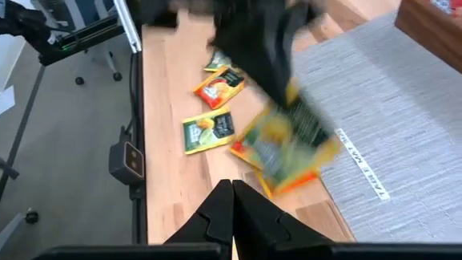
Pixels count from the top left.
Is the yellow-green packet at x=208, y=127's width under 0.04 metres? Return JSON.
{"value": false}
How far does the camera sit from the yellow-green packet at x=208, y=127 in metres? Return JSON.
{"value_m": 0.394}
